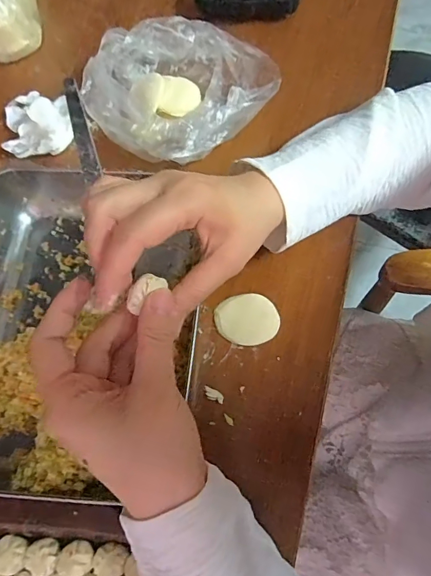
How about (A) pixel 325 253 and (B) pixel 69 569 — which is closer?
(B) pixel 69 569

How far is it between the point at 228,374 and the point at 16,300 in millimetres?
197

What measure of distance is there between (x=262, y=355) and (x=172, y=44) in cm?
33.3

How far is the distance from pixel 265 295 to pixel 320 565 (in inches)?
15.15

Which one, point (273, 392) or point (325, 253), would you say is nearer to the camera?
point (273, 392)

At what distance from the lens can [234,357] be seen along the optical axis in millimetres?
330

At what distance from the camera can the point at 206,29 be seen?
436 millimetres

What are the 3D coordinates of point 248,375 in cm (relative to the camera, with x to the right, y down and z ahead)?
(2.7, 7.1, 32.3)

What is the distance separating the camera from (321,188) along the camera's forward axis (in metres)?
0.31

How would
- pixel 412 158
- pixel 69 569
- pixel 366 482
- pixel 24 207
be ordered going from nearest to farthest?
1. pixel 69 569
2. pixel 412 158
3. pixel 24 207
4. pixel 366 482

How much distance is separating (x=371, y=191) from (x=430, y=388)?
0.694 ft

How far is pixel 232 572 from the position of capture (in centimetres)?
20.3

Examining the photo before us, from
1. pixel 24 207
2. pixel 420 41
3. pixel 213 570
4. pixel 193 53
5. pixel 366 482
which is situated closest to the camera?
pixel 213 570

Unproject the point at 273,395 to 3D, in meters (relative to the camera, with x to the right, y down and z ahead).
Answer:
(0.046, 0.085, 0.316)

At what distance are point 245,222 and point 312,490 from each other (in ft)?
1.54

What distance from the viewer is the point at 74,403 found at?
21.3 cm

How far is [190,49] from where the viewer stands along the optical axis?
1.468 ft

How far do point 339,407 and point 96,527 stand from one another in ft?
1.29

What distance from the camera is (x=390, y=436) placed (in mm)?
445

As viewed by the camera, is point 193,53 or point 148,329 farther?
point 193,53

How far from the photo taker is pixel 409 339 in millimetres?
555

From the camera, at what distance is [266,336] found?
1.089 feet

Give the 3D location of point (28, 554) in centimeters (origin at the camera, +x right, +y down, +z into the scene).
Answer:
(-13.0, 18.6, 28.3)
